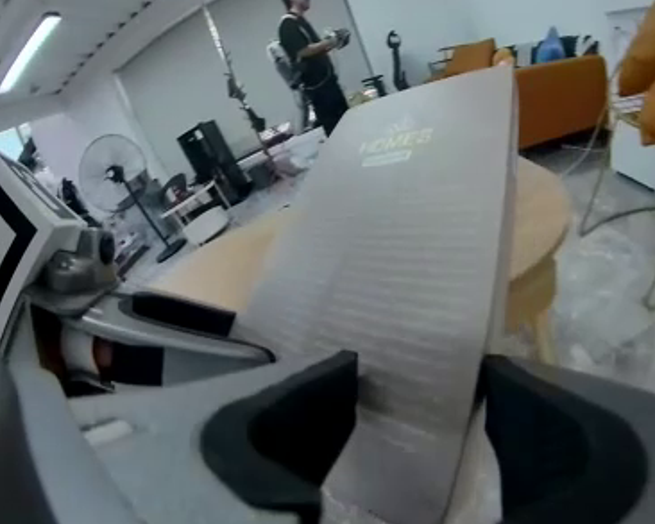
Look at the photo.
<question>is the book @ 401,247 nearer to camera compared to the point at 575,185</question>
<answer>yes</answer>
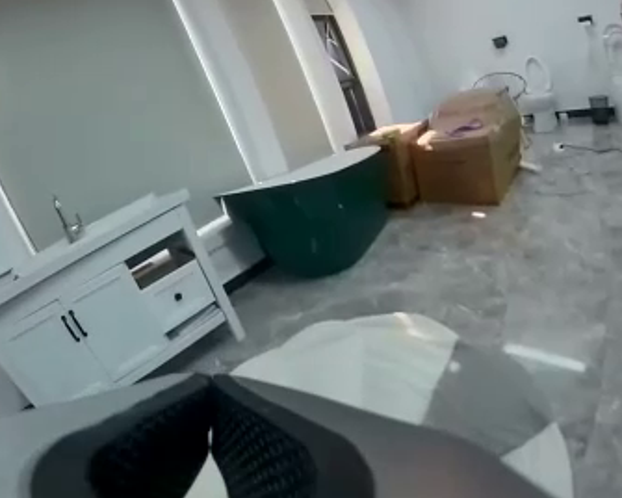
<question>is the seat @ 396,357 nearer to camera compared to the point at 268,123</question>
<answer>yes</answer>
